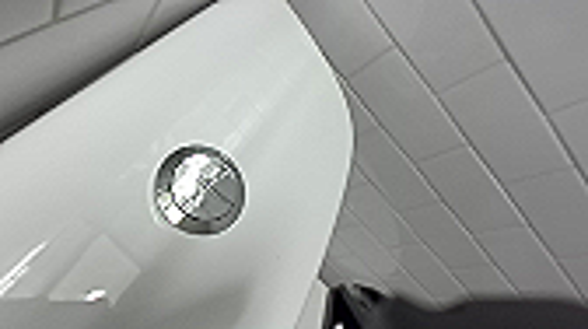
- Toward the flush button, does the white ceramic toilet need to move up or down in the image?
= down
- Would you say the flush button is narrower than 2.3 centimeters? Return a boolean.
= false
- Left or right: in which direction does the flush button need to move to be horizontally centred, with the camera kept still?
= right
